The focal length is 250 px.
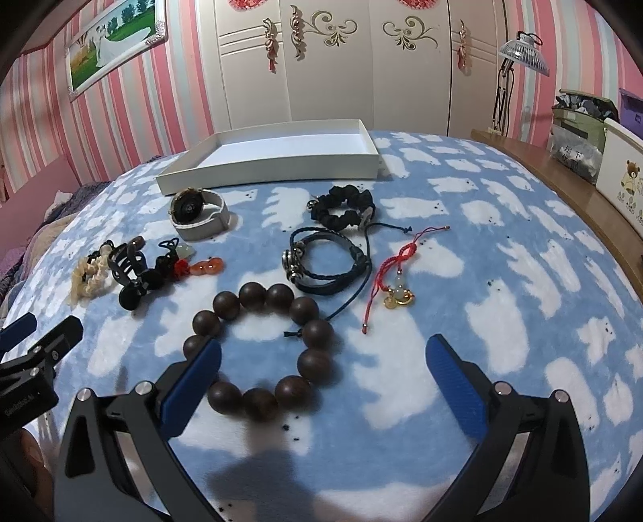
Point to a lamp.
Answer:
(523, 52)

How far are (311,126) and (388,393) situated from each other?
49.7cm

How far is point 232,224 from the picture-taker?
0.243 m

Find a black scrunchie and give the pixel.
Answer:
[346, 207]

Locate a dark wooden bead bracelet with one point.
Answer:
(261, 345)

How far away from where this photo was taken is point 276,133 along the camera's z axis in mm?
469

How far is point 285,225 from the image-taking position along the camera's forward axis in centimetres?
23.5

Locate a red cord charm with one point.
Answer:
(394,281)

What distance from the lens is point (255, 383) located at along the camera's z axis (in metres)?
0.126

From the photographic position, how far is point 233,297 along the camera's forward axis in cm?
15.7

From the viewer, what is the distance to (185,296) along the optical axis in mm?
175

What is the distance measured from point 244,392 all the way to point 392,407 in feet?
0.256

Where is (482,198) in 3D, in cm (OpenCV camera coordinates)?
(20.5, -8.2, 26.0)

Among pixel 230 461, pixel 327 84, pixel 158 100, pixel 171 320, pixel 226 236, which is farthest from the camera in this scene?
pixel 158 100

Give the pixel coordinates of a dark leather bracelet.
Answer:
[326,261]

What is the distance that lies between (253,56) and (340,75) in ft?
1.376

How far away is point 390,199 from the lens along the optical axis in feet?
0.861

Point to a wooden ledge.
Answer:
[563, 193]

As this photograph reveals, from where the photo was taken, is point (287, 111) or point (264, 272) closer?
point (264, 272)

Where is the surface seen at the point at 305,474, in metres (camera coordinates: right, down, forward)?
(-0.008, 0.102, 0.086)

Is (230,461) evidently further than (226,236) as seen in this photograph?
No

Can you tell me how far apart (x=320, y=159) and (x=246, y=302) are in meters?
0.205

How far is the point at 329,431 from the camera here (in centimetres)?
10.4
